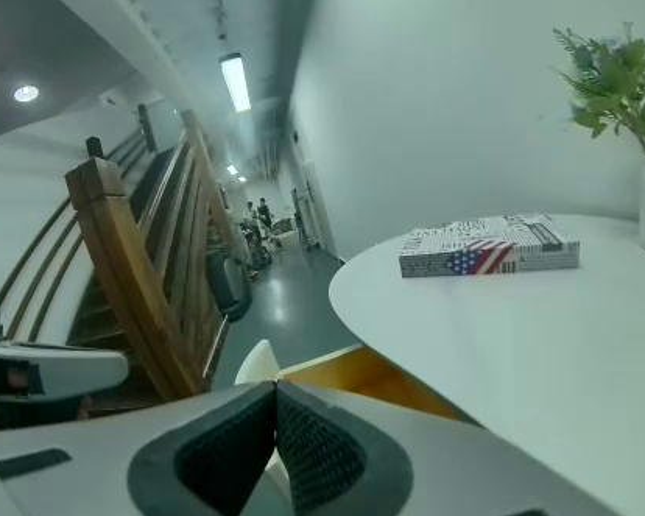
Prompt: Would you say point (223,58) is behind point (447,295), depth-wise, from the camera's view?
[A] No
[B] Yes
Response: B

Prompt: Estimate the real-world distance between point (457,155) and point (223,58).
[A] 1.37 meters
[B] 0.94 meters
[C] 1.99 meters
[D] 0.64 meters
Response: C

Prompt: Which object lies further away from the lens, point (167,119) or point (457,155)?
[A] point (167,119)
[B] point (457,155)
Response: A

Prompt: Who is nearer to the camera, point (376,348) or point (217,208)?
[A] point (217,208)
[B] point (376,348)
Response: B

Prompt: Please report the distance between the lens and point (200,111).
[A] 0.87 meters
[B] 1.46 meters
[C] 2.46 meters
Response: C

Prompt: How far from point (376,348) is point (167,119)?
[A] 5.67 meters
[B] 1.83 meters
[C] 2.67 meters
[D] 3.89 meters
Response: A

